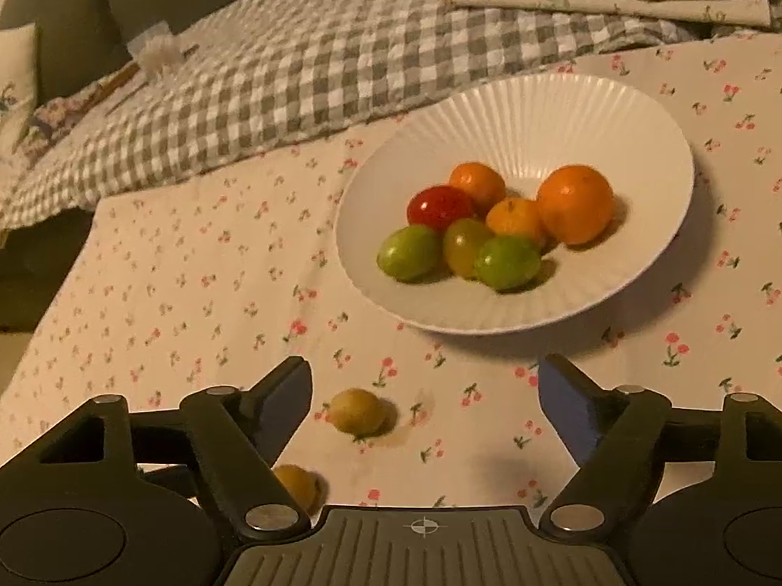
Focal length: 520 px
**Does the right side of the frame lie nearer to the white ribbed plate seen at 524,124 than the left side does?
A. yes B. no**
A

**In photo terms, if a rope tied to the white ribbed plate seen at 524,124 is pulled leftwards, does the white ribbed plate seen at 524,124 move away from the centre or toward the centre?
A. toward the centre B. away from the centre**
A

